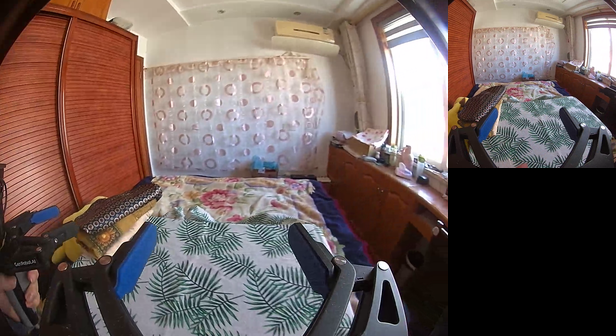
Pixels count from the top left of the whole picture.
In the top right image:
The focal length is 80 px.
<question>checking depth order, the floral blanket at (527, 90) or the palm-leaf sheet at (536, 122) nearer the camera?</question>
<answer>the palm-leaf sheet</answer>
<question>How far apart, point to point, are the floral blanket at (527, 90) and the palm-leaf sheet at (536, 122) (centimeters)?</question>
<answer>89.5 cm</answer>
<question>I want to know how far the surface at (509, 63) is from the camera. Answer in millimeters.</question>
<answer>1963 mm</answer>
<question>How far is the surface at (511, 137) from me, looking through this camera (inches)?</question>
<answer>9.7 in</answer>
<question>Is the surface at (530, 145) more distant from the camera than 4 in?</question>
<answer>yes</answer>
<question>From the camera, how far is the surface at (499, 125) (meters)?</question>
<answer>0.293 m</answer>
